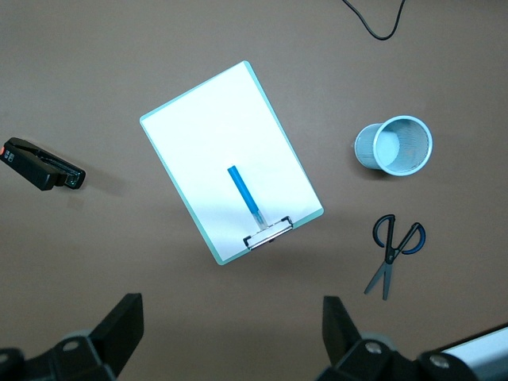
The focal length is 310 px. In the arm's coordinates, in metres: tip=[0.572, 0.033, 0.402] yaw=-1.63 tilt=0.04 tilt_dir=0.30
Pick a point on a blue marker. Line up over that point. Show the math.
Blue marker: at (259, 220)
Where the gripper would land: (251, 208)
Gap right in the image ~ 0.015 m
Gap up in the image ~ -0.022 m
Image right, in the arm's axes = (cos(yaw), sin(yaw)) = (cos(-1.63), sin(-1.63)) = (-0.059, -0.998)
Image up, in the arm's axes = (-sin(yaw), cos(yaw)) = (0.998, -0.059)
Move = gap right * image right + gap up * image up = 0.015 * (-0.059, -0.998) + (-0.022) * (0.998, -0.059) = (-0.023, -0.014) m
New position = tip + move = (0.572, 0.033) + (-0.023, -0.014) = (0.549, 0.019) m
Distance to move = sqrt((-0.023)**2 + (-0.014)**2) = 0.027 m
Lined up before moving (within 0.02 m)? 0.027 >= 0.02, so no
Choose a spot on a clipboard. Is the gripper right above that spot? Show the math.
Clipboard: at (221, 126)
Where the gripper would land: (251, 208)
Gap right in the image ~ -0.052 m
Gap up in the image ~ 0.149 m
Image right, in the arm's axes = (cos(yaw), sin(yaw)) = (cos(-1.63), sin(-1.63)) = (-0.059, -0.998)
Image up, in the arm's axes = (-sin(yaw), cos(yaw)) = (0.998, -0.059)
Move = gap right * image right + gap up * image up = -0.052 * (-0.059, -0.998) + 0.149 * (0.998, -0.059) = (0.152, 0.043) m
New position = tip + move = (0.572, 0.033) + (0.152, 0.043) = (0.724, 0.076) m
Distance to move = sqrt(0.152**2 + 0.043**2) = 0.158 m
Lined up (within 0.02 m)? 0.158 >= 0.02, so no
